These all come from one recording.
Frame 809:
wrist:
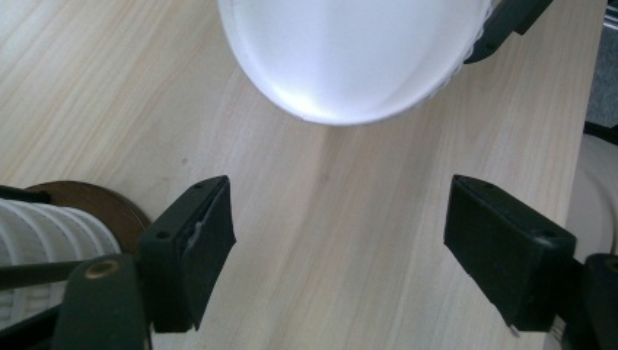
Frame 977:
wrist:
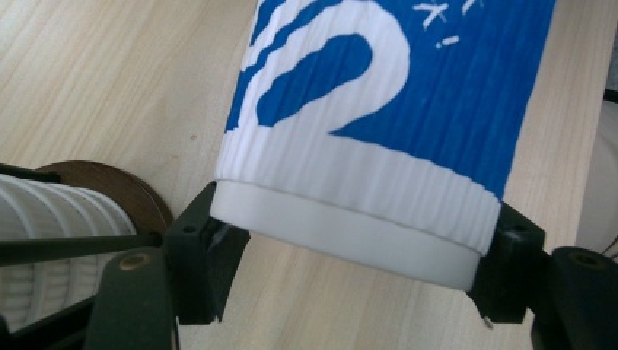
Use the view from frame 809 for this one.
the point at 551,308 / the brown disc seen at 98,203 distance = 19.4 cm
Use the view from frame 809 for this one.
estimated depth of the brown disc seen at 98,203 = 16.9 cm
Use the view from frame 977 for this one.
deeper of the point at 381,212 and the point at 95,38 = The point at 95,38
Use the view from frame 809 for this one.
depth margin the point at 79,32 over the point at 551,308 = 13.8 cm
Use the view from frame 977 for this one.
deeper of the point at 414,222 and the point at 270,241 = The point at 270,241
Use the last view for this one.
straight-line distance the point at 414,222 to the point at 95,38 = 22.4 cm
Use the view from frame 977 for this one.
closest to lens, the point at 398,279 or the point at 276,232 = The point at 276,232
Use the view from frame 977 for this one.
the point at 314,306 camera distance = 17.3 cm
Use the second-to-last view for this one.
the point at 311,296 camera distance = 17.7 cm
